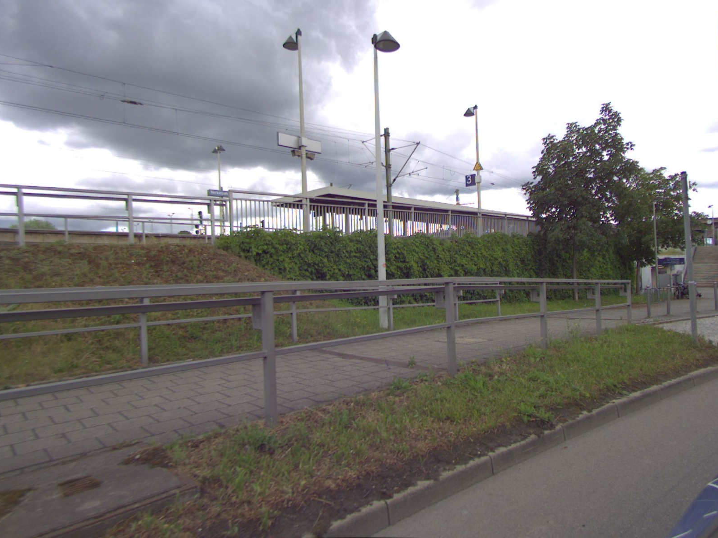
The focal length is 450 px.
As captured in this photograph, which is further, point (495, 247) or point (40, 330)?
point (495, 247)

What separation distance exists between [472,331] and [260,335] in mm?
4334

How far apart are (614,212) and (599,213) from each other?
2.63 metres

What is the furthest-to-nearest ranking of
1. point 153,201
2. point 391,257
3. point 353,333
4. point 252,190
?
point 391,257 > point 252,190 > point 153,201 > point 353,333

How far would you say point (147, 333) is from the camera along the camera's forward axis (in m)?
6.62

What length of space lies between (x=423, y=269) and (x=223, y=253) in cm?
738

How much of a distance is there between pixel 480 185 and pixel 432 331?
490 inches

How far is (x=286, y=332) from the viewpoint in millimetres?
7776

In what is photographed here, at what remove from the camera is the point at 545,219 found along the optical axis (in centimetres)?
2179

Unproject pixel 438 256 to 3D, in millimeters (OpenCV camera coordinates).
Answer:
(2797, -421, 15529)

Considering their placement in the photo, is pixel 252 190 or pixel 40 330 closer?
pixel 40 330

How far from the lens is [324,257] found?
38.3ft

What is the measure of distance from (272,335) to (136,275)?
8.42 feet

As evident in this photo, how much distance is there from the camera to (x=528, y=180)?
70.6 feet

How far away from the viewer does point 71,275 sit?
23.5 ft

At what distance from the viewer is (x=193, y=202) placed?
10155 mm

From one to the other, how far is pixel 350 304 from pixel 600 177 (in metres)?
14.9

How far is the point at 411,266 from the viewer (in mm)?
14251

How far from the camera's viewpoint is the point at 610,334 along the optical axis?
25.0ft

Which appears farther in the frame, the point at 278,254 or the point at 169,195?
the point at 278,254

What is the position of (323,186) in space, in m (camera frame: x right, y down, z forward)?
(-2.52, -5.65, 31.55)

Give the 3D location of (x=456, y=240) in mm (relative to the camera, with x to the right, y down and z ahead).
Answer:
(3643, -1019, 16601)

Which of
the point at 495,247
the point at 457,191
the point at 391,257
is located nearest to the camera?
the point at 391,257
